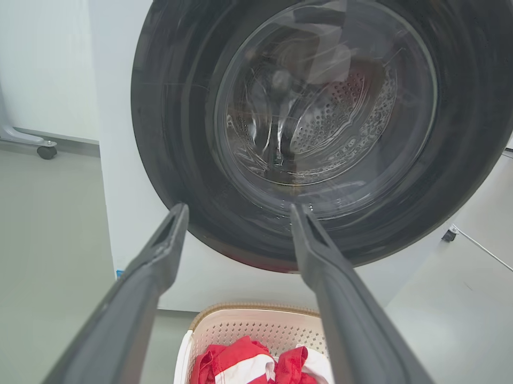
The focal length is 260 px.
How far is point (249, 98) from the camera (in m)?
0.356
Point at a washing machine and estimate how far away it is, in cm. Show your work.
Location: (330, 105)
Edge pixels: (101, 155), (499, 155)
Size in pixels = 499 - 101 = 398 px
Actual size ≈ 56.7 cm
Depth = focal length * actual size / size in pixels = 260 * 56.7 / 398 = 37.0 cm
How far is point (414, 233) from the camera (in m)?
0.423
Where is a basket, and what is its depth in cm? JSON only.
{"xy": [282, 326], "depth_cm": 52.3}
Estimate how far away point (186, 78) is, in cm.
29.9
